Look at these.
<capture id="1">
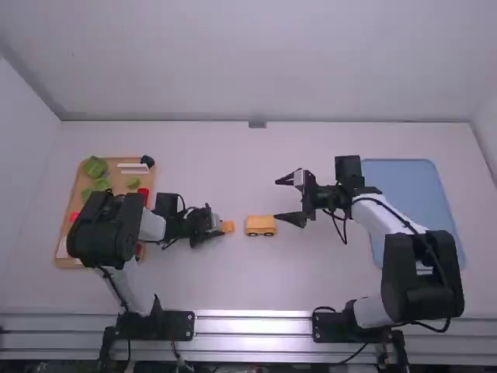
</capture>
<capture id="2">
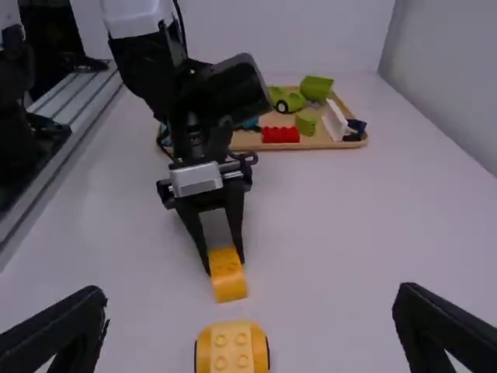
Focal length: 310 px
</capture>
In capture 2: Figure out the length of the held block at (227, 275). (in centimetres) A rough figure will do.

5 cm

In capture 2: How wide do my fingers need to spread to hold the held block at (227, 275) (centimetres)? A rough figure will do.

3 cm

